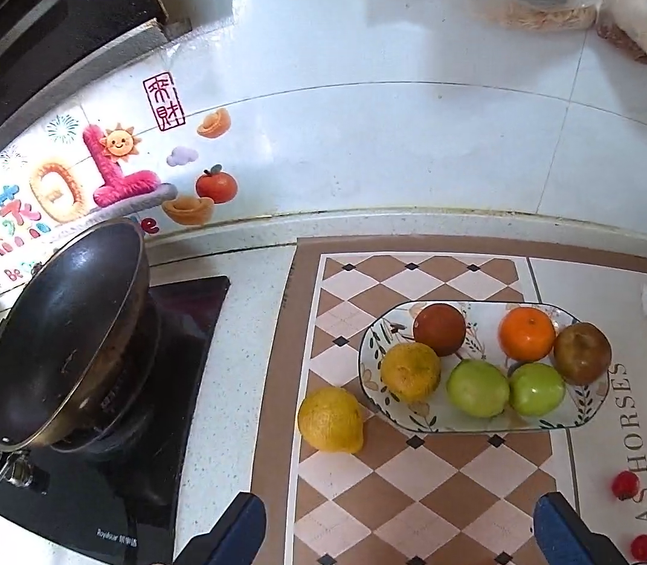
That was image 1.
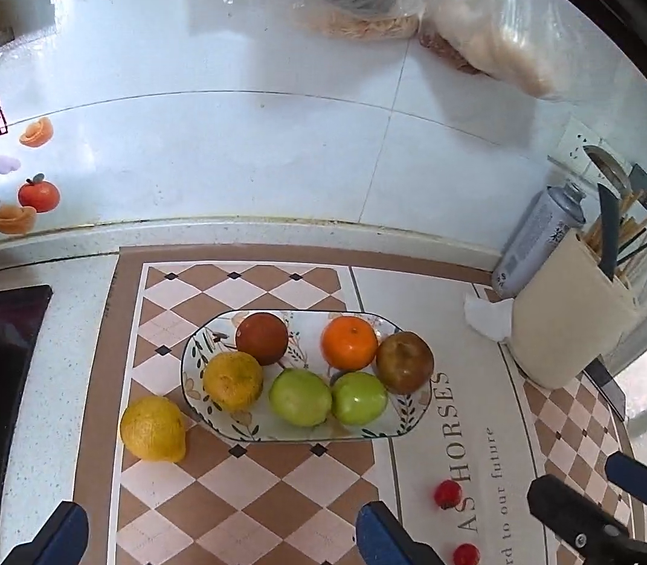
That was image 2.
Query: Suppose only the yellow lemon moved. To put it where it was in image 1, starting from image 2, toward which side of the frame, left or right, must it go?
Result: Right.
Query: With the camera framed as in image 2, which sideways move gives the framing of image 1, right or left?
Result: Left.
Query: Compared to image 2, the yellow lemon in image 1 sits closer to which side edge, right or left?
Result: Right.
